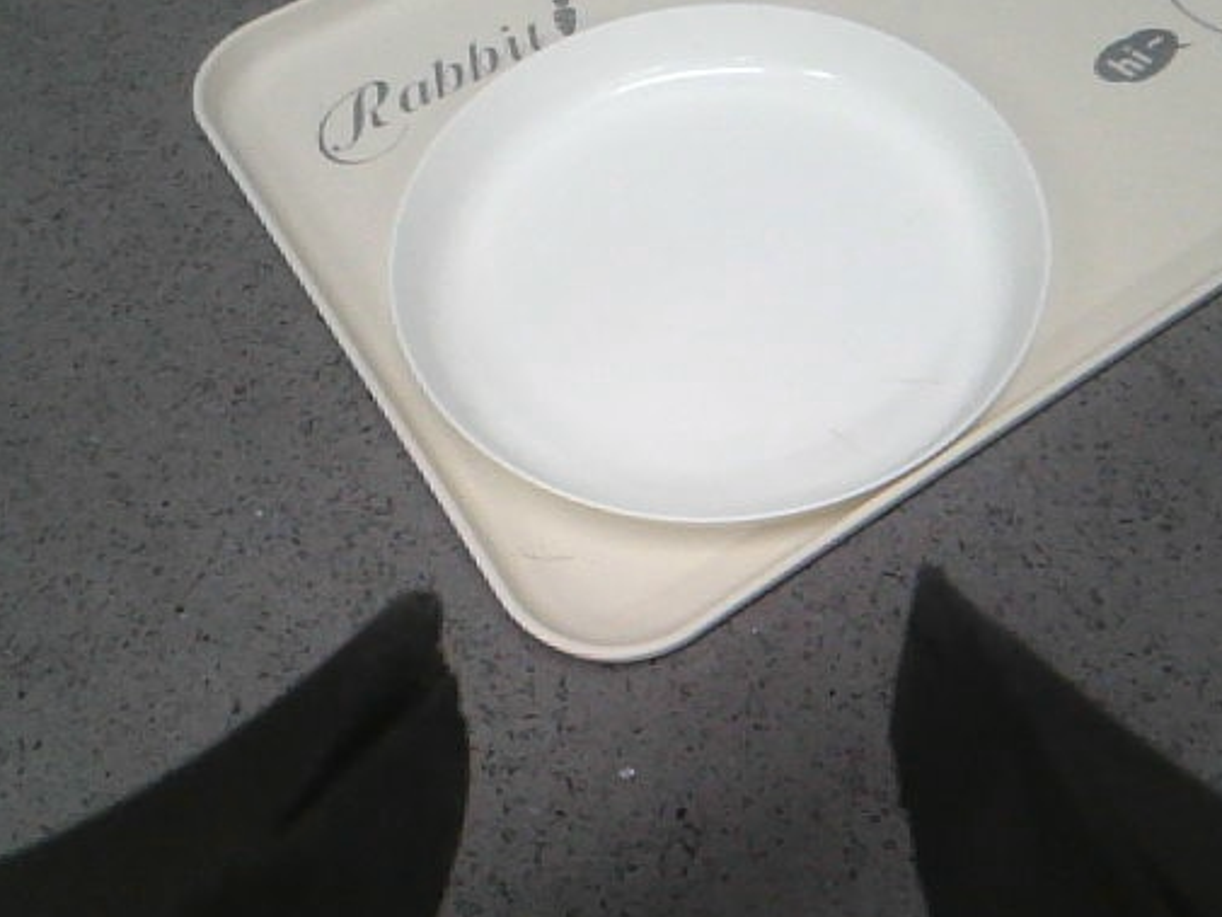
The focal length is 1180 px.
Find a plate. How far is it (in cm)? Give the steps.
Location: (717, 257)
Edges: (390, 264), (1046, 264)
Apparent size = 1046 − 390 = 656 px
Physical size ≈ 18.3 cm
Distance = focal length × physical size / apparent size = 1180 × 18.3 / 656 = 32.9 cm
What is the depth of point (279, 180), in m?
0.382
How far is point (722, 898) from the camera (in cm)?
26.2
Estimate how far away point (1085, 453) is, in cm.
31.4
